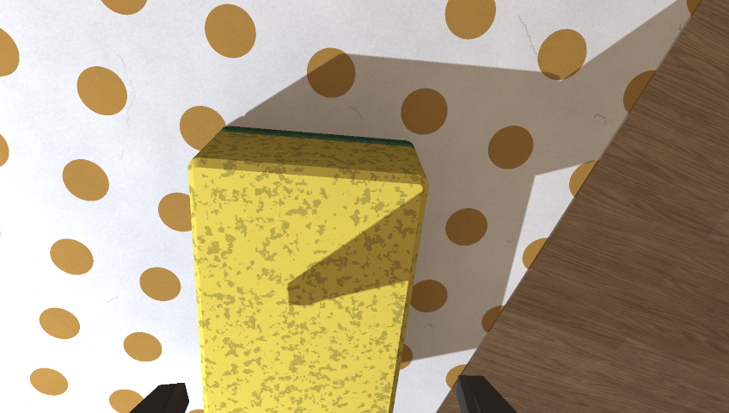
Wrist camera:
The image puts the spot at pixel 125,172 at a depth of 6.3 inches.
The spot at pixel 222,354 appears at a camera distance of 5.9 inches.
Relative to the camera, the sponge near 303,268 sits at a depth of 5.4 inches.
The range from the camera to the spot at pixel 314,301 is 5.6 inches.
A straight line from the sponge near 303,268 to the spot at pixel 725,371 would be 60.2 inches long.
Between the spot at pixel 725,371 and the spot at pixel 43,73, the one lying at greater depth is the spot at pixel 725,371.
